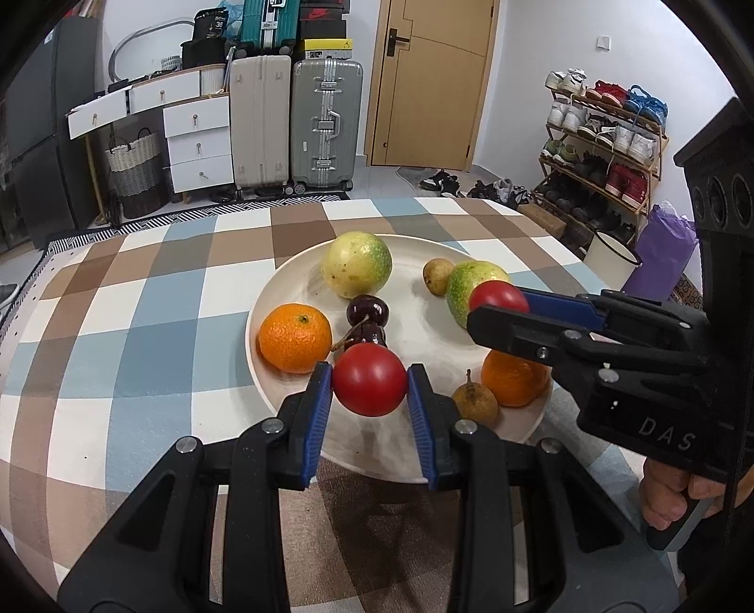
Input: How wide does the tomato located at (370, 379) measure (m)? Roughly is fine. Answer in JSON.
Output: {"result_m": 0.03}
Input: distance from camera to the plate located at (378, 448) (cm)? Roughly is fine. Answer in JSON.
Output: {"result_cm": 13}
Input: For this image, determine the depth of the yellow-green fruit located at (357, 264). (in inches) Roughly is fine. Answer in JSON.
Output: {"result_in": 7}
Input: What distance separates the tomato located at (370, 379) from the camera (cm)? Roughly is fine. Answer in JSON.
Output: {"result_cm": 11}
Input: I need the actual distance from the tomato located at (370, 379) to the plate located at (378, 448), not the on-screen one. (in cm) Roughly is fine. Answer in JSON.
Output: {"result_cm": 5}
